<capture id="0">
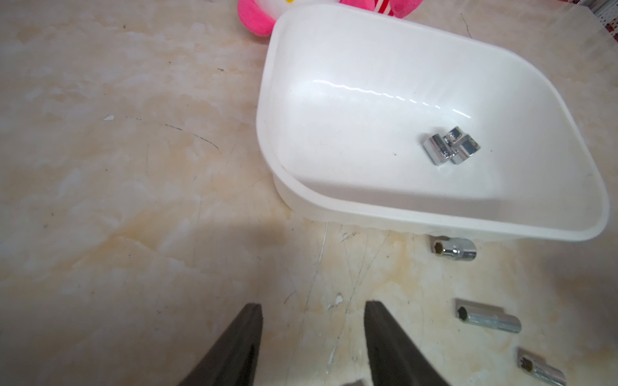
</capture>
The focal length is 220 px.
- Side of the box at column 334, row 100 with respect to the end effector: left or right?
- Right
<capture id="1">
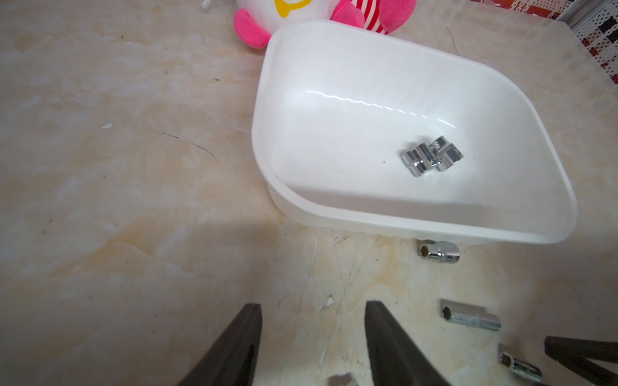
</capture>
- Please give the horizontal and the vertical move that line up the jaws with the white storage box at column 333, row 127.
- 0.023 m to the right, 0.042 m up
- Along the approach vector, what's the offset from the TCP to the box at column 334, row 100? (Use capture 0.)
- 0.173 m
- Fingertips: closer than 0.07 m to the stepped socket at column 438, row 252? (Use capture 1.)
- No
